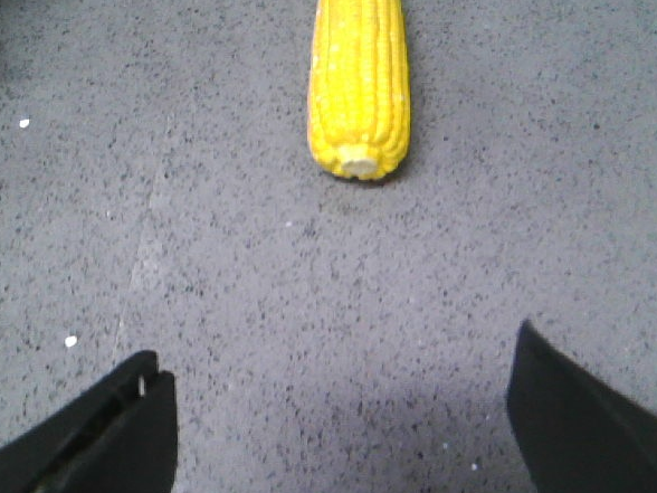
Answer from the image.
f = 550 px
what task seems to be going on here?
probably reaching to pick up the corn
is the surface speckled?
yes, with light specks
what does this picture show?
a yellow corn cob lies on a speckled grey surface, with the dark fingers of a gripper at the bottom corners.
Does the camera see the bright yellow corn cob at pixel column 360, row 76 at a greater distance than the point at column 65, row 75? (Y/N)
N
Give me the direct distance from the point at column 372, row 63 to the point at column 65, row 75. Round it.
about 19cm
